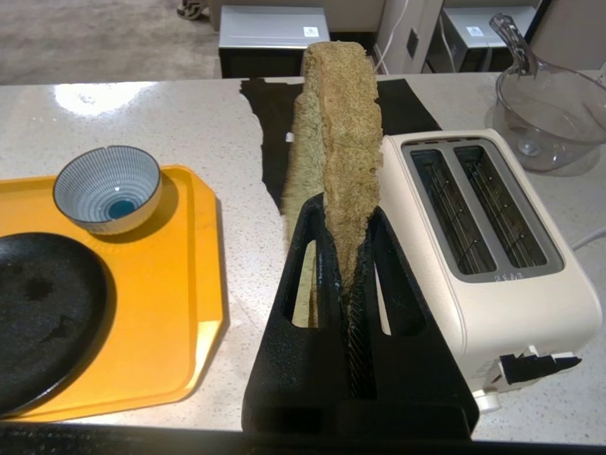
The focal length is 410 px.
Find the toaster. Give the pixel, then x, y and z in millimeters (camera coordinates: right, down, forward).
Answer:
(489, 252), at (144, 19, 313)

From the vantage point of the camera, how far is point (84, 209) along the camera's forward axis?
1.572 ft

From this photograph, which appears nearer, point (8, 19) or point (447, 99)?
point (447, 99)

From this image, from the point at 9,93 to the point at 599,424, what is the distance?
2.922ft

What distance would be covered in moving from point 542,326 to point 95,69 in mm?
2298

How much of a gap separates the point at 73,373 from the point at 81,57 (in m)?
2.179

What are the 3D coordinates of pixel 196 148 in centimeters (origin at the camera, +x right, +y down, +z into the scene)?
(-15.7, -11.6, 59.1)

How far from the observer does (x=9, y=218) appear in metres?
0.498

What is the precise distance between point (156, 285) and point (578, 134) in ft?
2.035

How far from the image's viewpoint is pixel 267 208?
53.6cm

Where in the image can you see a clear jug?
(555, 119)

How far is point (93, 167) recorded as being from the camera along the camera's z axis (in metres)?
0.489

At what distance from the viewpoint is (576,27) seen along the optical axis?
2.895ft

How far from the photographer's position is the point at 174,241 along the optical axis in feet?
1.632

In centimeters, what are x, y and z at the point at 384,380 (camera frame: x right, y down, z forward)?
(1.4, 2.7, 7.1)

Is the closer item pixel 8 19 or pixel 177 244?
pixel 177 244

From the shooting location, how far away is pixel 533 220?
333mm

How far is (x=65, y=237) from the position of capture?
468 millimetres

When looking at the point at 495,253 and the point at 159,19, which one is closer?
the point at 495,253
